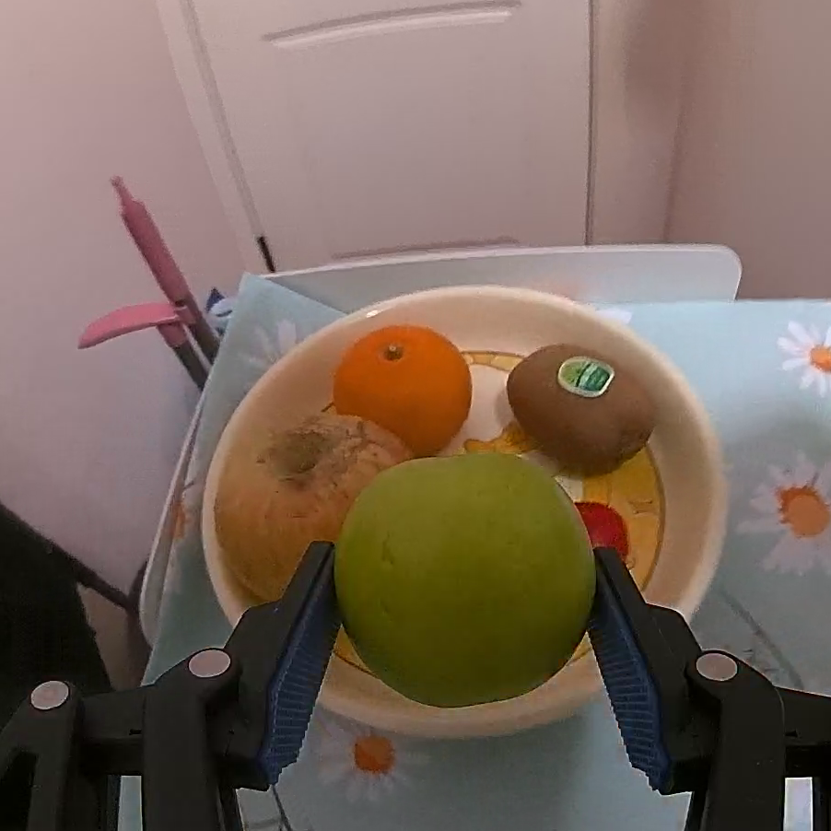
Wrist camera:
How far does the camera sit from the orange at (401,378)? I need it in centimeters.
The depth is 21.9 cm.
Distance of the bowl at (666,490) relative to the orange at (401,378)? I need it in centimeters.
Roughly 11.5 cm in a straight line.
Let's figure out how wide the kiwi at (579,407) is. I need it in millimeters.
Approximately 58 mm.
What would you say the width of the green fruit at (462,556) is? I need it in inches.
Around 1.8 in across.
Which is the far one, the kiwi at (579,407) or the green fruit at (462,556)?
The kiwi is further away.
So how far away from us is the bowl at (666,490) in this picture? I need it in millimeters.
I'd say 218 mm.
